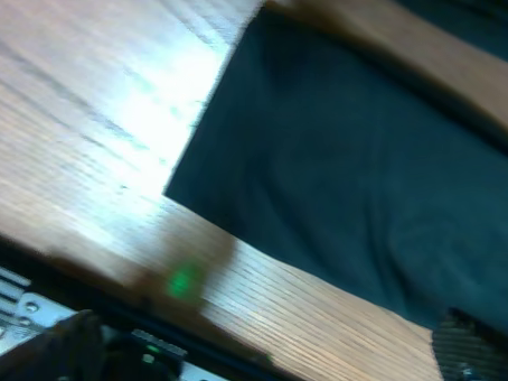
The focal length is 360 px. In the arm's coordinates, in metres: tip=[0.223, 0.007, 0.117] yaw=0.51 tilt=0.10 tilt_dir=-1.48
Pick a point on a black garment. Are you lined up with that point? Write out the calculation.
Black garment: at (345, 172)
Spot straight below the gripper: (277, 140)
Gap right in the image ≈ 0.040 m
Gap up in the image ≈ -0.018 m
Image right, in the arm's axes = (cos(yaw), sin(yaw)) = (cos(0.51), sin(0.51)) = (0.873, 0.488)
Image up, in the arm's axes = (-sin(yaw), cos(yaw)) = (-0.488, 0.873)
Move = gap right × image right + gap up × image up = 0.040 × (0.873, 0.488) + (-0.018) × (-0.488, 0.873) = (0.044, 0.004) m
Target = tip + move = (0.223, 0.007) + (0.044, 0.004) = (0.267, 0.011) m
Length of the move = √(0.044² + 0.004²) = 0.044 m
Lined up (within 0.02 m)? 0.044 ≥ 0.02, so no
